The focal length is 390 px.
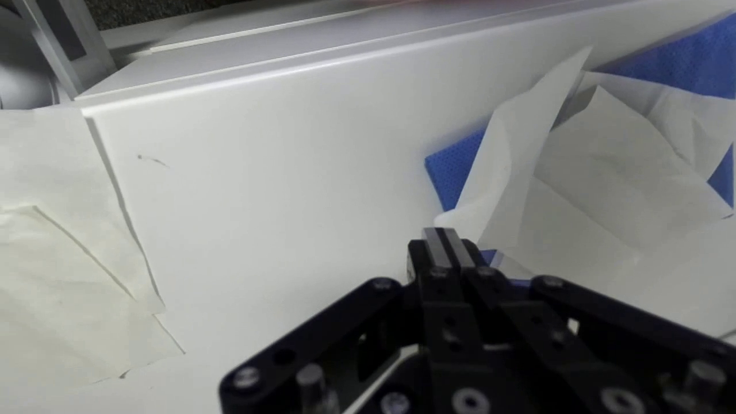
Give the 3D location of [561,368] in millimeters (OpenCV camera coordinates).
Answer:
(40, 32, 79)

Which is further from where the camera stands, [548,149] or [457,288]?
[548,149]

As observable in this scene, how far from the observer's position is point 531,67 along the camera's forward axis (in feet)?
0.930

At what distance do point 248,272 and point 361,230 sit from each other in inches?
4.22

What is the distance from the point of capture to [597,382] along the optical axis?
0.073m

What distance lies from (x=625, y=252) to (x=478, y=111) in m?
0.234

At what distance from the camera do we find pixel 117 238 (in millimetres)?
313

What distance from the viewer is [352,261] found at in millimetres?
359

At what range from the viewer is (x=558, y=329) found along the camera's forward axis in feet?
0.303

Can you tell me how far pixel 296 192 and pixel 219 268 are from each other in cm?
10.1

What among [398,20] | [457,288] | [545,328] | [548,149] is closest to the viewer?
[545,328]

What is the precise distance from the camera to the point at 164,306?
14.10 inches

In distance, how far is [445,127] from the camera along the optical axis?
0.983ft

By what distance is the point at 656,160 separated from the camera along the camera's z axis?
0.325 meters

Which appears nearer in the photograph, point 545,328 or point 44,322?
point 545,328

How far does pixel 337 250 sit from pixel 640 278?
0.331 metres

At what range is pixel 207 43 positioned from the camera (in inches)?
18.35

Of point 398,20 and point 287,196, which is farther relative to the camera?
point 398,20

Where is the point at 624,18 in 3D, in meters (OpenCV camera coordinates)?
(0.182, -0.131, 0.273)

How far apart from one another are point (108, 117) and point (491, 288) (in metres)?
0.268

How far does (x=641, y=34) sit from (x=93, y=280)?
18.36 inches

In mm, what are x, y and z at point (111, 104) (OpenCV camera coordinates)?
(-167, -68, 262)

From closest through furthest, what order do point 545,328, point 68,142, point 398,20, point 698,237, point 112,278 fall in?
point 545,328 → point 68,142 → point 112,278 → point 398,20 → point 698,237
